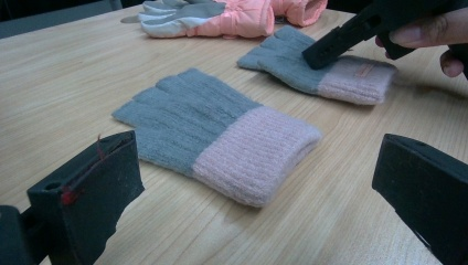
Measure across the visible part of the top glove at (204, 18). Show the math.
True size ~ 19.6 cm
Endpoints: (139, 18), (273, 18)
Size in the image = 273 - 139 = 134 px
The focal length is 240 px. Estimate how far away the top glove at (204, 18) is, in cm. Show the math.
Depth = focal length * true size / size in the image = 240 * 19.6 / 134 = 35.1 cm
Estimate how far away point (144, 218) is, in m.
0.138
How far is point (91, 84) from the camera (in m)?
0.256
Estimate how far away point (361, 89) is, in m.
0.206
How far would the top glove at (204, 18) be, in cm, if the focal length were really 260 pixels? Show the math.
Depth = focal length * true size / size in the image = 260 * 19.6 / 134 = 38.0 cm
